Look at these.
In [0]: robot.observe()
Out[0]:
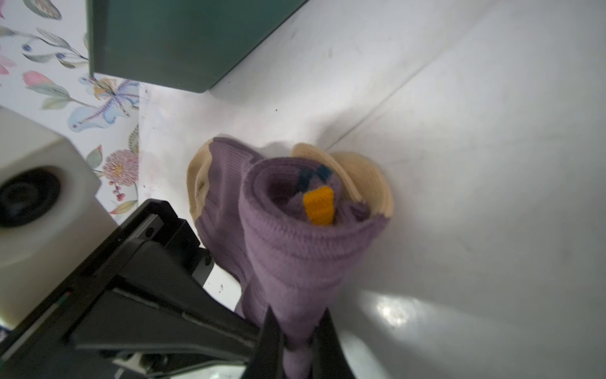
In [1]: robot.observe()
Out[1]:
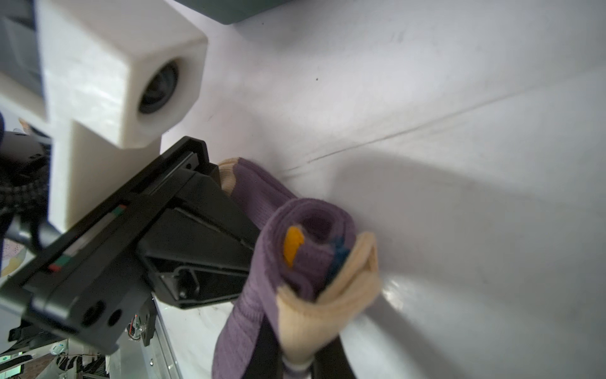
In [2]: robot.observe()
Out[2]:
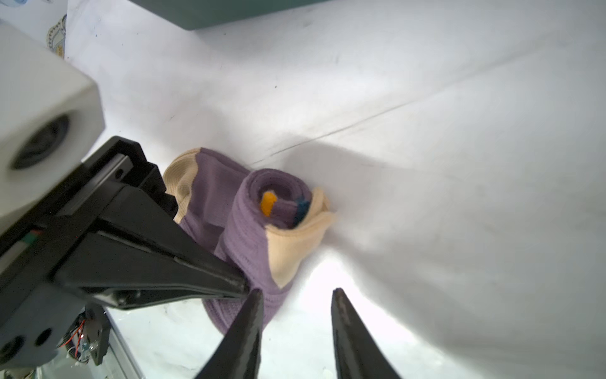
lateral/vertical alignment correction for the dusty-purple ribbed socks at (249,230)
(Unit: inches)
0.7 left, 1.0 up

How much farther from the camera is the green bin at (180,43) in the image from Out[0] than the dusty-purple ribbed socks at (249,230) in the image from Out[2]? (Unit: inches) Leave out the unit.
1.3

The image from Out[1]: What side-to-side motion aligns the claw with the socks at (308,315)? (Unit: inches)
0.2 right

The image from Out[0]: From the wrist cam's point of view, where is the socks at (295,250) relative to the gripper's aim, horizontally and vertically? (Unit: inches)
0.0 right, 1.8 up

